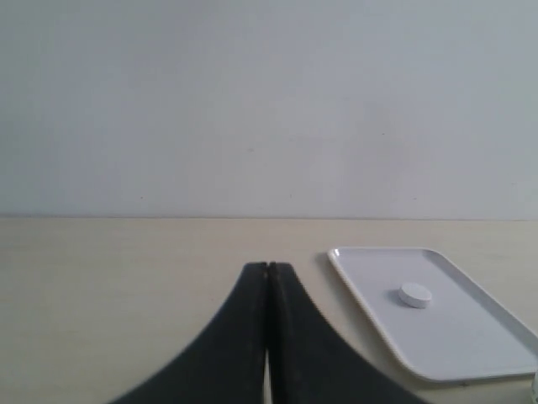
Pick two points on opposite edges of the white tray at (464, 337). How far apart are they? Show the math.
Real size ≈ 26.4 cm
Edges: (350, 247), (499, 375)
Size in pixels = sqrt((499 - 350)^2 + (375 - 247)^2) = 196 px
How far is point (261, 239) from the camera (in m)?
0.664
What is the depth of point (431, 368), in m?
0.437
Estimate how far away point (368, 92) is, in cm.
66.5
